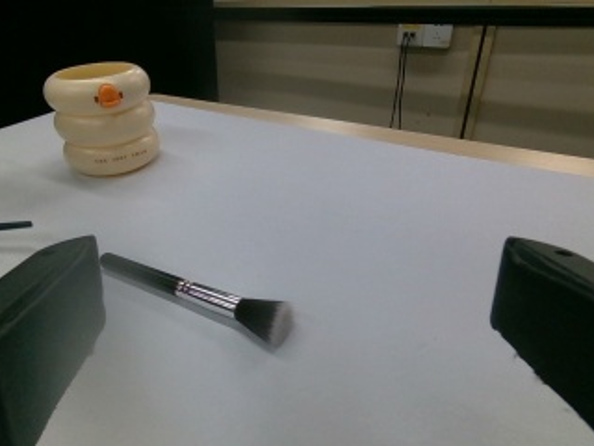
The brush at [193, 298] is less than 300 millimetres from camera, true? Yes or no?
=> Yes
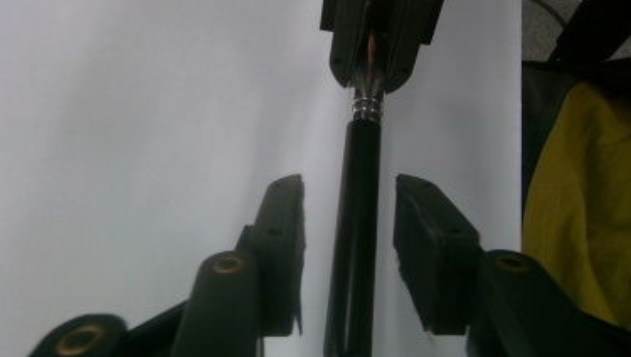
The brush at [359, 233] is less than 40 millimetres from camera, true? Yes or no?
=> No
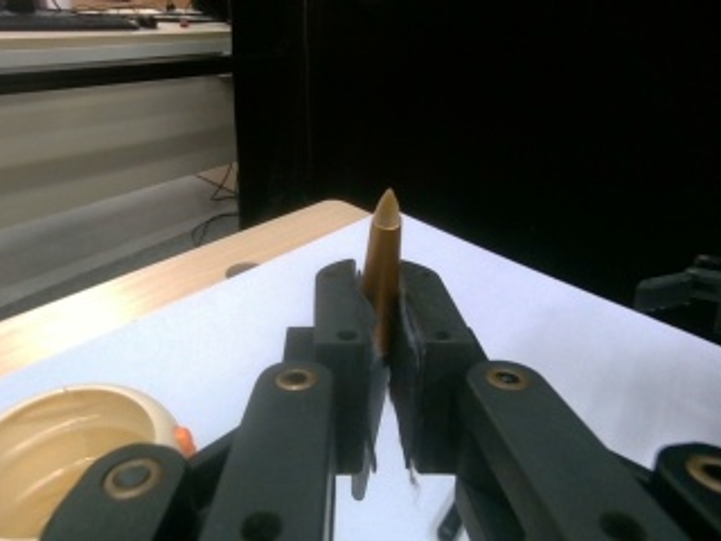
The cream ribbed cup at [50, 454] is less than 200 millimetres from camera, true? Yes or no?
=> No
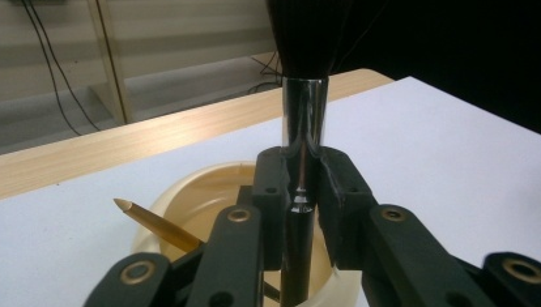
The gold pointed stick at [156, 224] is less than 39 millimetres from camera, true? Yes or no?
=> No
